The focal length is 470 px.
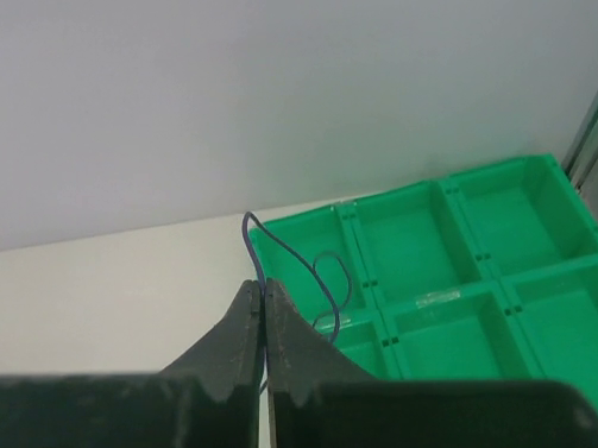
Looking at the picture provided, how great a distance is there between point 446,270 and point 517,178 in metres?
0.157

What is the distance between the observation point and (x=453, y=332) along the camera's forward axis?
53.0 centimetres

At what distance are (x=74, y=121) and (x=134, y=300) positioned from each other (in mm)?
254

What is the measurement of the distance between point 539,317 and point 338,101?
327mm

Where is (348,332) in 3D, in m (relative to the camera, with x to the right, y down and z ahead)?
(0.052, 0.114, 0.491)

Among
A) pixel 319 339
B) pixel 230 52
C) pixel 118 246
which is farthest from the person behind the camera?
pixel 118 246

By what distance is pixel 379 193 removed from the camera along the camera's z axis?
662mm

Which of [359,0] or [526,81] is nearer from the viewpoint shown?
[359,0]

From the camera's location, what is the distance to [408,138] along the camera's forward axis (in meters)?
0.574

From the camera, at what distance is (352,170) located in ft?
2.028

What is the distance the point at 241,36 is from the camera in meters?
0.440

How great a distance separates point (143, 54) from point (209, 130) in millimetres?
118

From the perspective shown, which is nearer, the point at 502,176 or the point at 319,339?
the point at 319,339

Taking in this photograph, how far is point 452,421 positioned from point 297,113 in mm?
513

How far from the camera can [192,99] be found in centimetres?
49.7

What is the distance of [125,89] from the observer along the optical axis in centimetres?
47.9

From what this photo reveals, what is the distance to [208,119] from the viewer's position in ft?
1.718

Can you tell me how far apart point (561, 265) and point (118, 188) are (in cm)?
53.1

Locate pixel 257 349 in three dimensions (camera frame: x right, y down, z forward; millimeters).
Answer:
(-8, 25, 91)

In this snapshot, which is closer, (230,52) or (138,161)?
(230,52)

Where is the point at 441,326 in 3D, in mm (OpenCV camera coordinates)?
(161, 116, 536)

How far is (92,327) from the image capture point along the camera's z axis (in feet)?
2.026

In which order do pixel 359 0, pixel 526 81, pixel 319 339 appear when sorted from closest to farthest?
pixel 319 339
pixel 359 0
pixel 526 81
